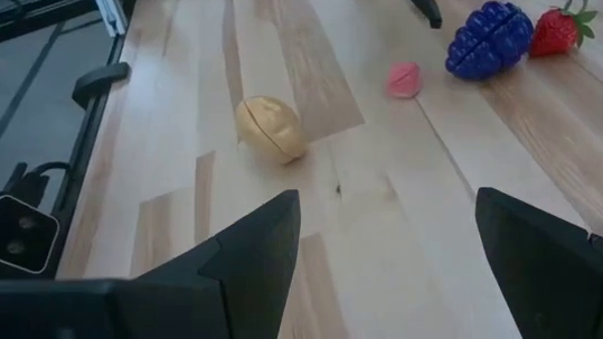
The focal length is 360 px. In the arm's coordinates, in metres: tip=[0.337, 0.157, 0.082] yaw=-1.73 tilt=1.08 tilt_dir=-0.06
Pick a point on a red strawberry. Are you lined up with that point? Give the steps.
Red strawberry: at (559, 31)
Where the gripper would land if it went straight down: (412, 304)
Gap right in the picture ≈ 0.128 m
Gap up in the picture ≈ 0.175 m
Picture right, in the arm's axes = (cos(yaw), sin(yaw)) = (cos(-1.73), sin(-1.73)) = (-0.159, -0.987)
Picture up, in the arm's axes = (-sin(yaw), cos(yaw)) = (0.987, -0.159)
Move = gap right * picture right + gap up * picture up = 0.128 * (-0.159, -0.987) + 0.175 * (0.987, -0.159) = (0.152, -0.154) m
Target = tip + move = (0.337, 0.157) + (0.152, -0.154) = (0.489, 0.003) m
Length of the move = sqrt(0.152^2 + (-0.154)^2) = 0.216 m
Lined up (within 0.02 m)? 0.216 >= 0.02, so no
